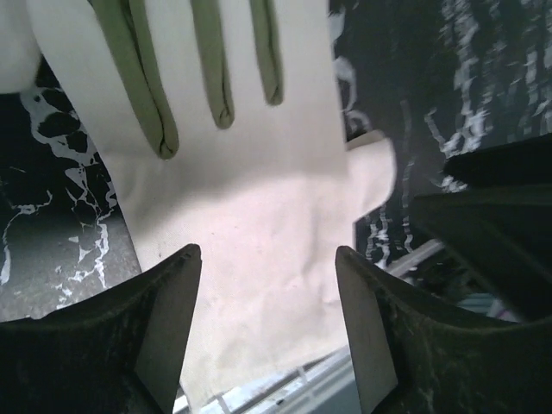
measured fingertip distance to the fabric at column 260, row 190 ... 0.075 m.
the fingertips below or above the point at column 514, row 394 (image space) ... Above.
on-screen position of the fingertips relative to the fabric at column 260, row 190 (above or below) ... Below.
